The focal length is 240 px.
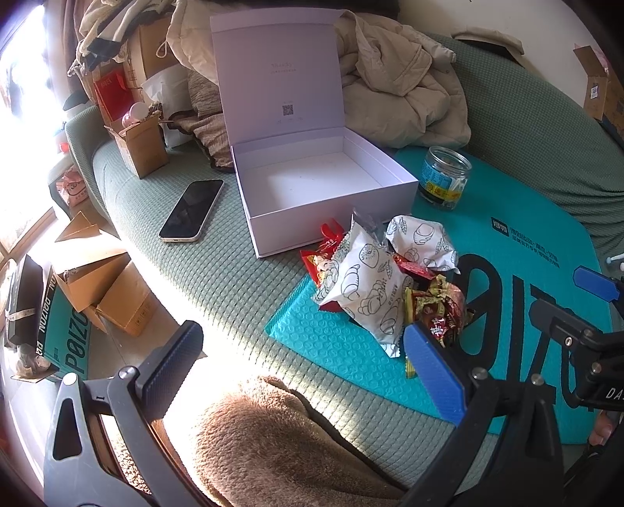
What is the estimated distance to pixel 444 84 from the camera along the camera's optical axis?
1.427ft

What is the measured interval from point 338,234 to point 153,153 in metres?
0.45

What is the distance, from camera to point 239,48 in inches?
11.28

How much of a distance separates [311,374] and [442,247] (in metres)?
0.18

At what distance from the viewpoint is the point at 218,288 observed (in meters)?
0.26

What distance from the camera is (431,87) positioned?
425 millimetres

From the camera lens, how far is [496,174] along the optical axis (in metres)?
0.45

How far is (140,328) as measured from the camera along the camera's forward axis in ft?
1.94

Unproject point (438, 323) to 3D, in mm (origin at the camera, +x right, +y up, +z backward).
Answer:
(115, -63, -177)

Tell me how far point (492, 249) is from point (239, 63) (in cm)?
50.5

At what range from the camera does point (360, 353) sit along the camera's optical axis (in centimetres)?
19.9

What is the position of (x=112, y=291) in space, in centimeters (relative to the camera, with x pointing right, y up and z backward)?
(-50.0, -10.9, -47.1)

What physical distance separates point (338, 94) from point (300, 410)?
48.6 centimetres

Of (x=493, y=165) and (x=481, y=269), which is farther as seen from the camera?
(x=493, y=165)

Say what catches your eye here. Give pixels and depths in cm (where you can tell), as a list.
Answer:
- dark smartphone [191,209]: 33.6 cm
- green-covered sofa [203,265]: 27.5 cm
- clear lidless jar [445,178]
- teal bubble mailer [518,249]
- beige jacket [401,85]: 42.8 cm

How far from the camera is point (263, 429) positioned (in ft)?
0.44

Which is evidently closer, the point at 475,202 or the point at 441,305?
the point at 441,305

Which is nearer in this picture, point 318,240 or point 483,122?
point 318,240
